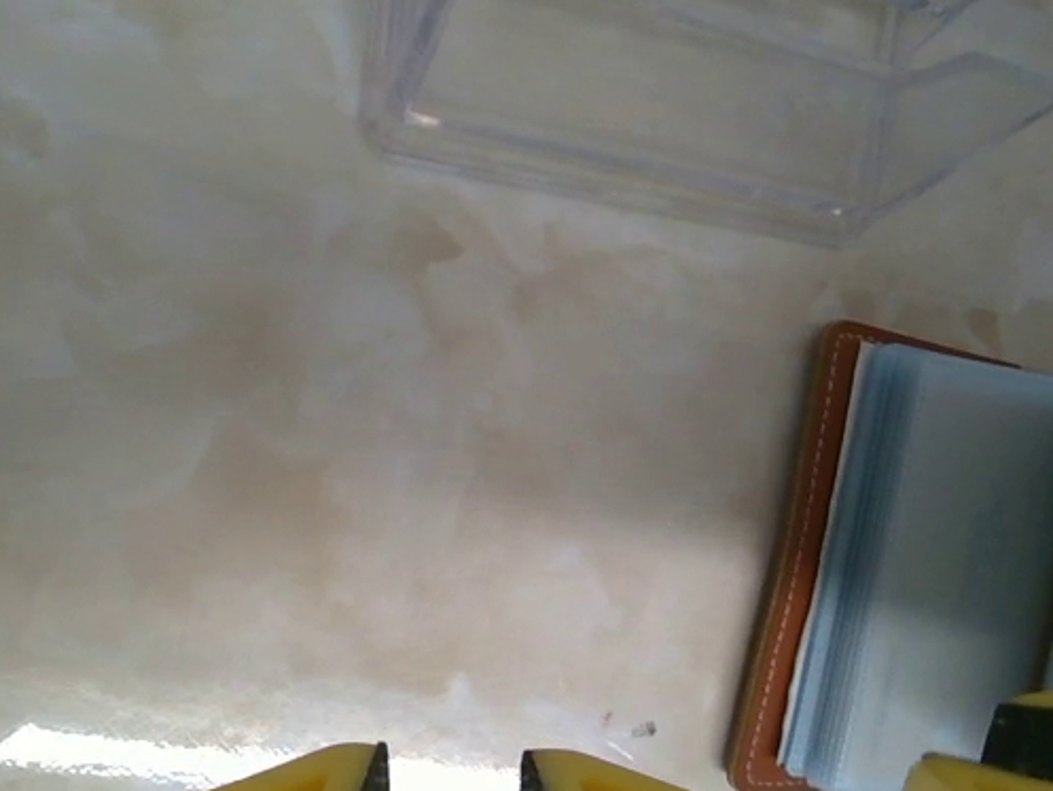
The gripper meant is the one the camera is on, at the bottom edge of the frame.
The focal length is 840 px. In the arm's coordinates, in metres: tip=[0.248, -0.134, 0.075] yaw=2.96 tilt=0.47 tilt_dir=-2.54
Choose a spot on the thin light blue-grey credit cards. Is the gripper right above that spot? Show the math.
Thin light blue-grey credit cards: pixel (941, 563)
Spot straight below the gripper: (338, 625)
Offset right in the picture ≈ 0.129 m
Offset up in the picture ≈ 0.006 m
Picture right, in the arm's axes = (cos(yaw), sin(yaw)) = (cos(2.96), sin(2.96)) = (-0.984, 0.181)
Picture up, in the arm's axes = (-sin(yaw), cos(yaw)) = (-0.181, -0.984)
Move = offset right × picture right + offset up × picture up = 0.129 × (-0.984, 0.181) + 0.006 × (-0.181, -0.984) = (-0.128, 0.017) m
New position = tip + move = (0.248, -0.134) + (-0.128, 0.017) = (0.120, -0.117) m
Length of the move = √((-0.128)² + 0.017²) = 0.129 m
Lined up (within 0.02 m)? 0.129 ≥ 0.02, so no
